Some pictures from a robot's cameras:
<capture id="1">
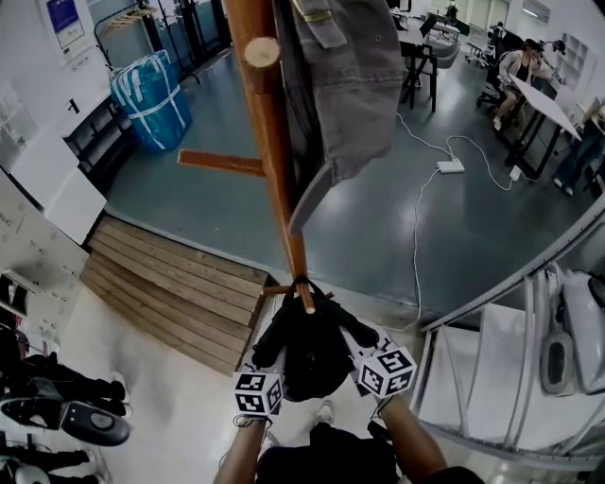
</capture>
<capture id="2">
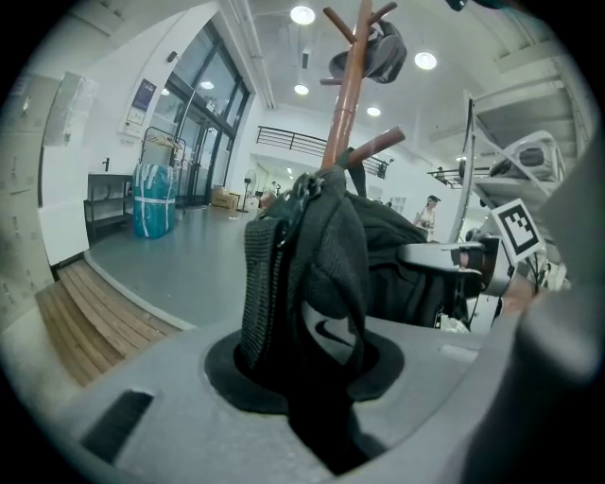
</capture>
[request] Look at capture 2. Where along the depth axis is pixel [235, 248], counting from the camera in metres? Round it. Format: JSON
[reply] {"estimate_m": 1.8}
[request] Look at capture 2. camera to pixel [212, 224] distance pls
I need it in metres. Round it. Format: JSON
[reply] {"estimate_m": 2.5}
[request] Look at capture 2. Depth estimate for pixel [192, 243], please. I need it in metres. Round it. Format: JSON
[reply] {"estimate_m": 1.6}
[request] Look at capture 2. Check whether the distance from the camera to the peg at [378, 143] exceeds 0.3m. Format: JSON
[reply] {"estimate": false}
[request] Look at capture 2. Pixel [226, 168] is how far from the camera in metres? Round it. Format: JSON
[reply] {"estimate_m": 4.5}
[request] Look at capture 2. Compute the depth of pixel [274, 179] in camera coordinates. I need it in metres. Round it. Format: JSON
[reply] {"estimate_m": 6.4}
